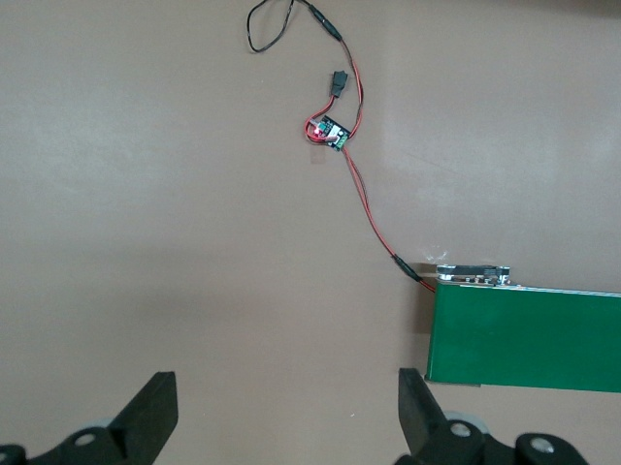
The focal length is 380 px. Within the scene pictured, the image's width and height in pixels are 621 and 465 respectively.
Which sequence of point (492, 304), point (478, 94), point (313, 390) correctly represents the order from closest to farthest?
point (492, 304), point (478, 94), point (313, 390)

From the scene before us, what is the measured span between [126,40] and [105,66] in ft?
0.170

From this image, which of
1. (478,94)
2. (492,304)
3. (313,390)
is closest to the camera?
(492,304)

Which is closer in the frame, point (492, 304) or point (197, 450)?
point (492, 304)

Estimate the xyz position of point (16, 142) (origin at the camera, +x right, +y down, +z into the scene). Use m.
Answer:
(-0.461, -0.146, 0.579)

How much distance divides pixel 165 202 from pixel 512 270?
574 millimetres

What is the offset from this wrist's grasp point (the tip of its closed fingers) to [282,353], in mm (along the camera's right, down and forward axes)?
(-41, 131, 457)

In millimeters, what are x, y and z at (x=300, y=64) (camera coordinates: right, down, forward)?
(-20, -266, 578)

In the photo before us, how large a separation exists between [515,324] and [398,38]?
46.8cm

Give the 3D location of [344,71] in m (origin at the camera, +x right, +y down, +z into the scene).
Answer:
(0.048, -0.256, 0.579)

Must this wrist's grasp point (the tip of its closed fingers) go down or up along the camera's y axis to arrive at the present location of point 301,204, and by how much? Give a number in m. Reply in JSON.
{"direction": "up", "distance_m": 0.113}

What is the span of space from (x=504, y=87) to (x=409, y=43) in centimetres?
16.4

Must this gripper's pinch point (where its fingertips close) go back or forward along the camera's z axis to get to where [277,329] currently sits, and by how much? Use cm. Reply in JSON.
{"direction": "forward", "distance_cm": 45.3}

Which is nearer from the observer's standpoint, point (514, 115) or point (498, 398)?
point (514, 115)

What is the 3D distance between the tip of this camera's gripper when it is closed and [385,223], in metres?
0.465

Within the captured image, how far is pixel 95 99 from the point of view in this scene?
22.68 inches

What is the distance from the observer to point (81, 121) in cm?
57.9

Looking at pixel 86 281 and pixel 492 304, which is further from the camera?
pixel 86 281

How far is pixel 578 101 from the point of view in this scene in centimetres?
59.0

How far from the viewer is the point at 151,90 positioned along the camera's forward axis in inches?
22.71

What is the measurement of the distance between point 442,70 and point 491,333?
1.343ft

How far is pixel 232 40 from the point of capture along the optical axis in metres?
0.572

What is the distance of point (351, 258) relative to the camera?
609 mm

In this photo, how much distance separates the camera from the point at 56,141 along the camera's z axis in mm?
581

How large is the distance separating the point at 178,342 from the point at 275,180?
310 mm

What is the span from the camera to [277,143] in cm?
58.9

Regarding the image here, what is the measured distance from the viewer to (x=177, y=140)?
585 mm
